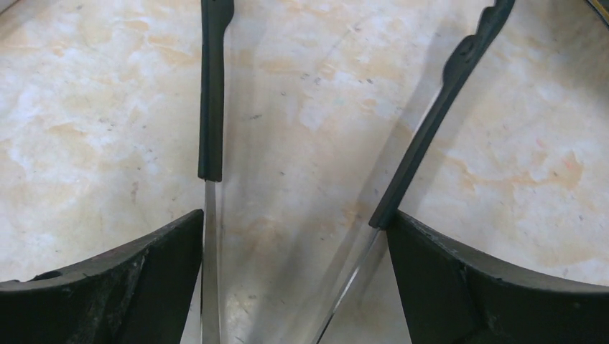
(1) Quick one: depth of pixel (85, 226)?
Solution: Somewhere near 15.2 cm.
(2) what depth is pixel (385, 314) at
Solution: Maybe 14.4 cm.
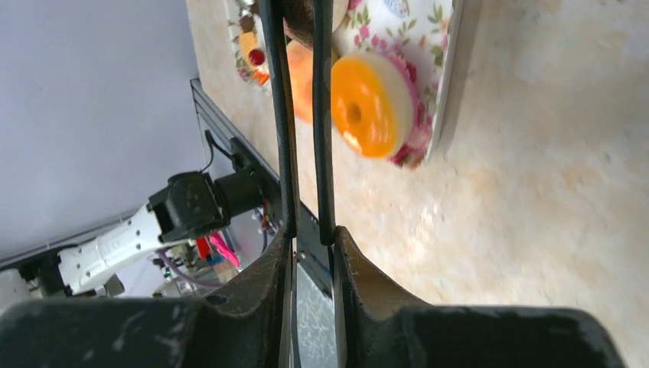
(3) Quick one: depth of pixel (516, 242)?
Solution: Somewhere near 18.9 cm.
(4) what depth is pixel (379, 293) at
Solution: Maybe 7.7 cm.
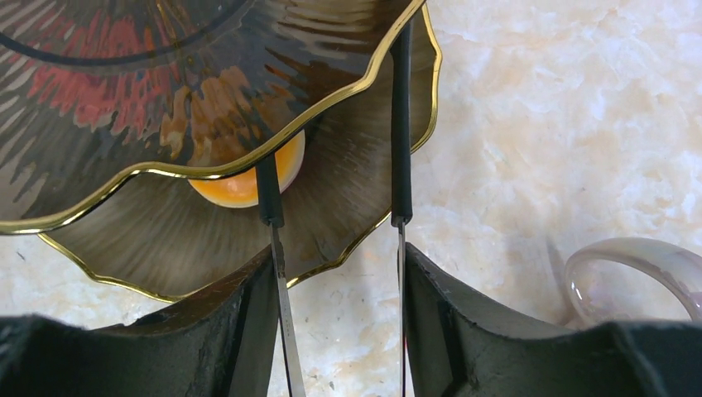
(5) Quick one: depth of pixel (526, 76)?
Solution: Somewhere near 23.6 cm.
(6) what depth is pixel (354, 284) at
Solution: Maybe 21.9 cm.
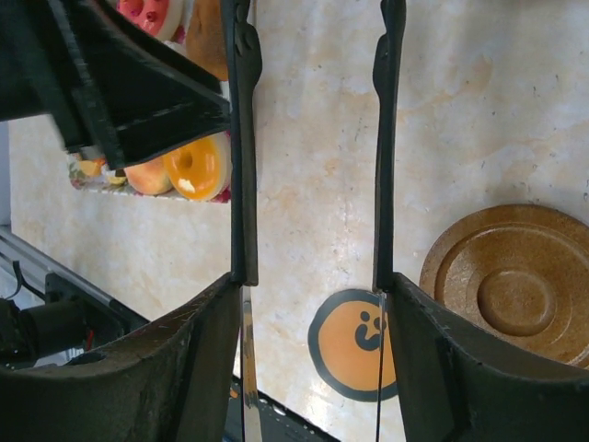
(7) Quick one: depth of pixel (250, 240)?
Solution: Somewhere near 13.5 cm.
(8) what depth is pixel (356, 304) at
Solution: Maybe 28.6 cm.
